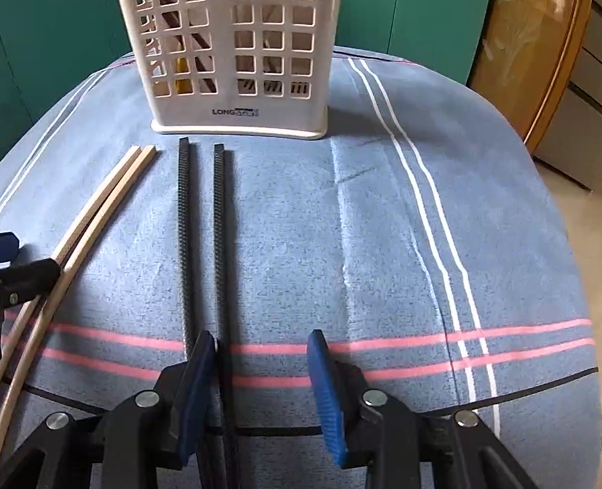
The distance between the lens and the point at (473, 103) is 11.7 inches.
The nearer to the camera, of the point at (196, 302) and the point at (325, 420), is the point at (325, 420).
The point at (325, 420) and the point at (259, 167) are 6.3 inches apart.
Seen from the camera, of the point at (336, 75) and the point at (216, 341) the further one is the point at (336, 75).
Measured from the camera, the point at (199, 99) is 7.8 inches away.
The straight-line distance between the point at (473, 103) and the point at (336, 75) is 6.4 inches.
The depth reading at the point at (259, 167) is 7.8 inches.
